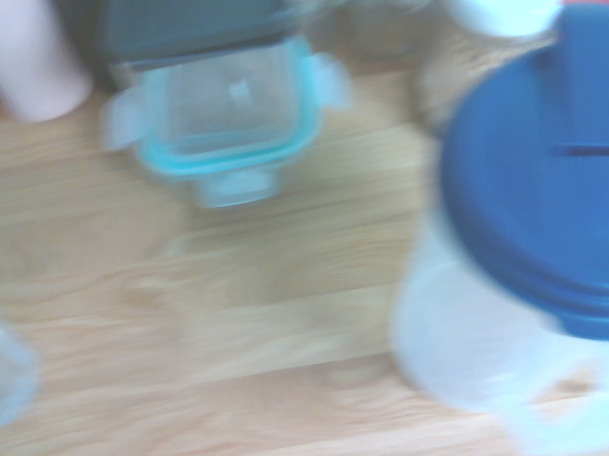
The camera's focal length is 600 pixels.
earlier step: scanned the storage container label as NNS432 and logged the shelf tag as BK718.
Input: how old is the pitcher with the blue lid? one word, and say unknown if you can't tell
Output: unknown
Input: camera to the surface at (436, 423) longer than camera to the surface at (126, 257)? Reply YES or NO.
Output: NO.
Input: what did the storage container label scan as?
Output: the storage container label scanned as NNS432.
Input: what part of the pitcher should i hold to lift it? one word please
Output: handle
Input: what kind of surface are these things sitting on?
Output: they're on a light wooden surface with visible grain.
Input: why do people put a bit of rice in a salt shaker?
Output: the rice soaks up moisture so the salt doesn't clump.
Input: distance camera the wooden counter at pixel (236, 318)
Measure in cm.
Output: 41.6
